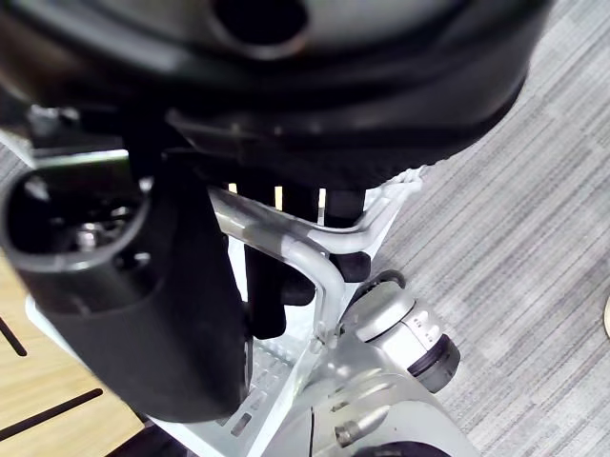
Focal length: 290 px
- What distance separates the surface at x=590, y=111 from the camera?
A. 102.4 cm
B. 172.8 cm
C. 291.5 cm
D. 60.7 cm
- D.
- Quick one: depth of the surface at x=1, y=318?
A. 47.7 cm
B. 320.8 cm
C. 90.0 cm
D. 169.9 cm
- A.
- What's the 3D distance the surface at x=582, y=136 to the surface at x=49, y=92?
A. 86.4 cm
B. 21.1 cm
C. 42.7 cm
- A.
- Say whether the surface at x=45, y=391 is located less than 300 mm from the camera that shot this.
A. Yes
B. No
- B.
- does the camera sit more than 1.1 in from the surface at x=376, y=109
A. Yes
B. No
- A.
